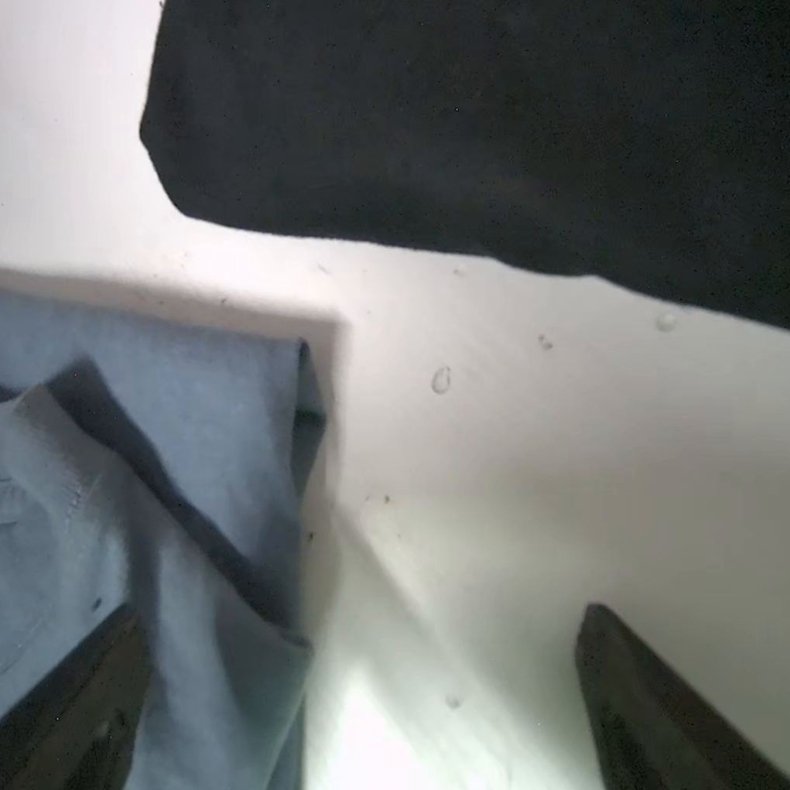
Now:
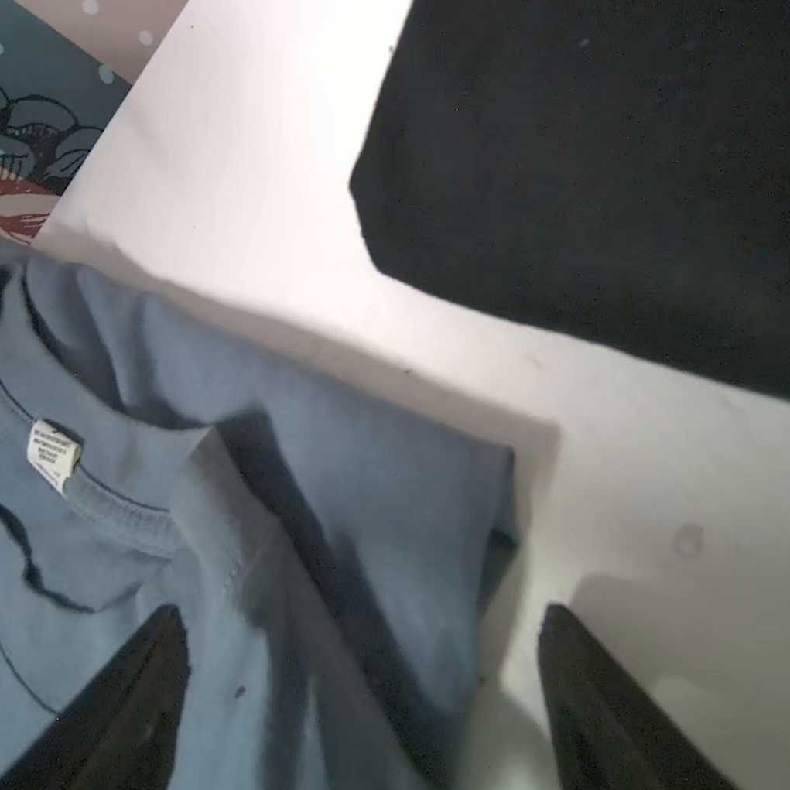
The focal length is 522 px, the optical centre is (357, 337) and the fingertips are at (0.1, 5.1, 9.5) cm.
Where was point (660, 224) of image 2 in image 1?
[380, 136]
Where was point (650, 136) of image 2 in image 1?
[362, 64]
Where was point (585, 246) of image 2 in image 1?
[334, 163]
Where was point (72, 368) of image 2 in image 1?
out of view
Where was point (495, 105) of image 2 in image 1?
[249, 52]
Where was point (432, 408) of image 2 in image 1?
[244, 326]
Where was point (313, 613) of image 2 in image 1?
[158, 519]
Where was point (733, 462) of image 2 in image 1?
[465, 313]
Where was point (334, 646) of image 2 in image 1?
[182, 543]
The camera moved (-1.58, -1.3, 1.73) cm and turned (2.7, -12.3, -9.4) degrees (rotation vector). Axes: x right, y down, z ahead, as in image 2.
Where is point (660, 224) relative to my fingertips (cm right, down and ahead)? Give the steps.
In image 1: (380, 136)
Lens distortion: small
Without the rotation = (380, 136) rotated by (-2.7, 12.3, 9.4) degrees = (525, 172)
Parallax in x = 525 − 660 = -135 px
Pixels from centre = 525 − 357 = 168 px
Depth = (focal length × move right − pixels from centre × move ahead) / parallax = (522 × (-1.58) − 168 × 1.73) / (-135) = (-824.76 − 290.64) / (-135) = -1115.4 / (-135) = 8.3 cm
Right of the camera = (x − centre x) × depth / focal length = (660 − 357) × 8.3 / 522 = 4.8 cm
Down from the camera = (y − centre y) × depth / focal length = (224 − 337) × 8.3 / 522 = -1.8 cm
Offset = (right, down, depth) − fingertips = (4.8, -1.8, 8.3) − (0.1, 5.1, 9.5) = (4.7, -6.9, -1.2) cm
Between the fingers? no
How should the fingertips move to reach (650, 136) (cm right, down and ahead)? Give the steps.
In image 1: (362, 64)
Lens distortion: small
Without the rotation = (362, 64) rotated by (-2.7, 12.3, 9.4) degrees = (518, 100)
Parallax in x = 518 − 650 = -132 px
Pixels from centre = 518 − 357 = 161 px
Depth = (focal length × move right − pixels from centre × move ahead) / parallax = (522 × (-1.58) − 161 × 1.73) / (-132) = (-824.76 − 278.53) / (-132) = -1103.29 / (-132) = 8.4 cm
Right of the camera ≈ 4.7 cm
Down from the camera ≈ -3.0 cm
Offset = (right, down, depth) − fingertips = (4.7, -3.0, 8.4) − (0.1, 5.1, 9.5) = (4.6, -8.1, -1.1) cm
Between the fingers? no
